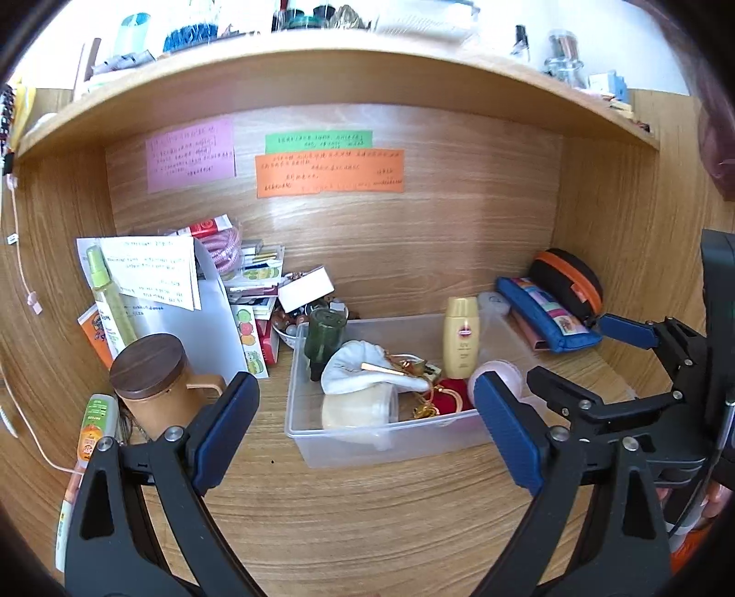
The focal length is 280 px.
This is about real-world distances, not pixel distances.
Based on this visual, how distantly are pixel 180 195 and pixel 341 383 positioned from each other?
1.133ft

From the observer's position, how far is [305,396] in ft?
0.882

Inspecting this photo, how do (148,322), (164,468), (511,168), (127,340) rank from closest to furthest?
(164,468), (127,340), (148,322), (511,168)

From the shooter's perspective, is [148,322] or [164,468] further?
[148,322]

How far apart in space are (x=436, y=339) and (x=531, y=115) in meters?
0.339

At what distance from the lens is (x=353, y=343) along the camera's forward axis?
336mm

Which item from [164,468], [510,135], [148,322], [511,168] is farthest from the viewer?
[511,168]

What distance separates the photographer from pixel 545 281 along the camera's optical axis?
0.417m

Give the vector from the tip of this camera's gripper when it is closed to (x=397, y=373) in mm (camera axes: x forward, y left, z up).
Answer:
(136, -29, -39)

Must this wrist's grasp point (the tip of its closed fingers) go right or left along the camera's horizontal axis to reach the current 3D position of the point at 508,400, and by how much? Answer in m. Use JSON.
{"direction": "right", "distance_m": 0.050}

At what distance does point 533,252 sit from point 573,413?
46.3cm

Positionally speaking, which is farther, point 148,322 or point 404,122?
point 404,122

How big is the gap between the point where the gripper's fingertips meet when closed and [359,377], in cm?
12.8

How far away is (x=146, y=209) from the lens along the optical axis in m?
0.319

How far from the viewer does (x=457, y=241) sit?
44.8 cm

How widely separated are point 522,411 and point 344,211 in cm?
36.4

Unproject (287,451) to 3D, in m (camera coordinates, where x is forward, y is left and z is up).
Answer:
(0.258, 0.085, -0.162)

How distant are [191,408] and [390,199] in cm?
36.9

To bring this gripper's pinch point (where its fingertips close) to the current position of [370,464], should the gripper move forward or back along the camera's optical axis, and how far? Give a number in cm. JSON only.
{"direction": "forward", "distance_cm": 11.7}

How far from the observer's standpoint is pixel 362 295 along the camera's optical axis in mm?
460

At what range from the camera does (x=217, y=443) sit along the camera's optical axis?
71 millimetres

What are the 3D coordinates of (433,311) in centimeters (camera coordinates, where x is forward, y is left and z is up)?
(50.0, -11.9, -2.4)

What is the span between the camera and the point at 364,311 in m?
0.473

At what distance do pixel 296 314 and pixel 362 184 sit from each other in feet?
0.671

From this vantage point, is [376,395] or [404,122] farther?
[404,122]

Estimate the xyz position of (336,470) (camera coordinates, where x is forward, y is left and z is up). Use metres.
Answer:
(0.241, 0.031, -0.171)

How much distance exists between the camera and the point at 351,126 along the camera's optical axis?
1.090 feet
